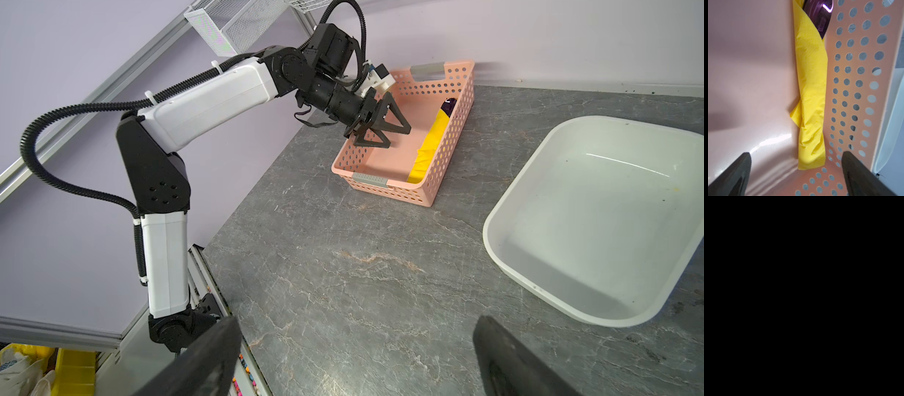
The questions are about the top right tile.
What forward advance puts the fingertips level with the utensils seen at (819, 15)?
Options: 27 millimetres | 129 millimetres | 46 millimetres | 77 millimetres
77 millimetres
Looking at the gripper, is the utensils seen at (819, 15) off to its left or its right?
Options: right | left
right
